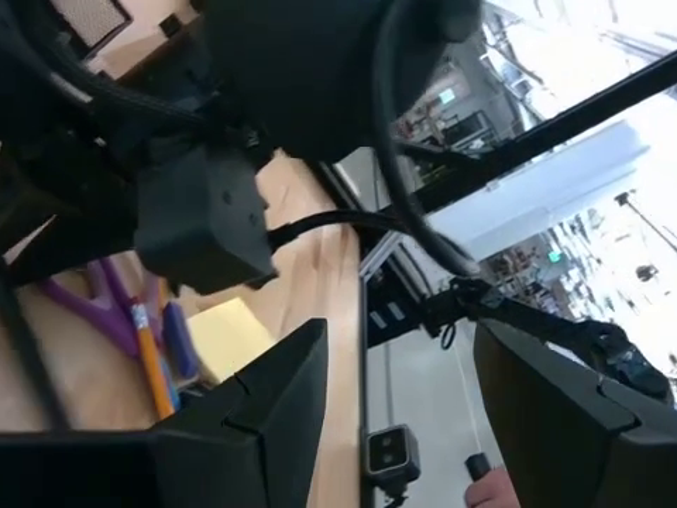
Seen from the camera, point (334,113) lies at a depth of 13.2 centimetres.
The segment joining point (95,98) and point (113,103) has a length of 0.7 centimetres.
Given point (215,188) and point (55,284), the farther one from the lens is point (55,284).
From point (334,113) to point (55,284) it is 20.9 centimetres.
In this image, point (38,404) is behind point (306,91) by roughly 10.1 centimetres.
